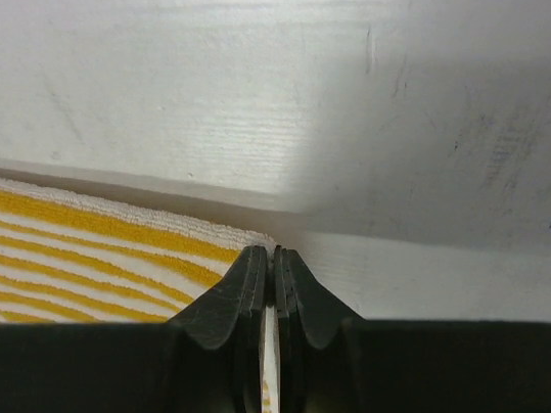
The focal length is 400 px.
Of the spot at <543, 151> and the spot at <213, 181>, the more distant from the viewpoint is the spot at <213, 181>.
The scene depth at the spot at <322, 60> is 0.12 meters.
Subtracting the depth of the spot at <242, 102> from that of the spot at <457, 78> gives -0.02 meters.
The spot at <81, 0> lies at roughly 0.13 meters from the camera.
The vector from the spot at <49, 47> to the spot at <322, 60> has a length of 0.10 meters.
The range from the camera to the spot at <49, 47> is 0.15 meters.
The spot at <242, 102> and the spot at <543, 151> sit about 0.10 meters from each other.
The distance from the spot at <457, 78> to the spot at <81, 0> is 0.13 meters.
